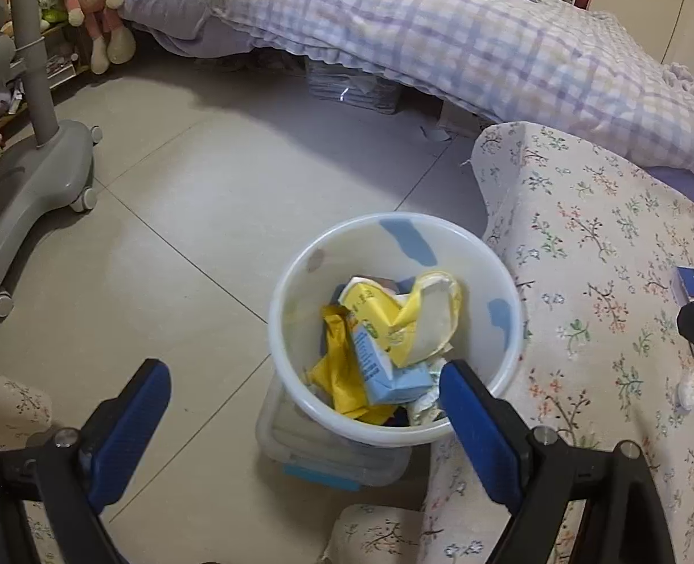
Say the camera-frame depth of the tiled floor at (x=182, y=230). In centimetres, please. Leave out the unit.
63

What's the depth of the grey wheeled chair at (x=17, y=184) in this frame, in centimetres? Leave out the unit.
52

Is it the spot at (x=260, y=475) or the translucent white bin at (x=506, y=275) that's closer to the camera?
translucent white bin at (x=506, y=275)

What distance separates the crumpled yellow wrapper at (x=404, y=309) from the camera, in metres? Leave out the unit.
0.23

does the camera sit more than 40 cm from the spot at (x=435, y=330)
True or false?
False.

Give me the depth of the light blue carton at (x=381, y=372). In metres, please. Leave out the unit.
0.28

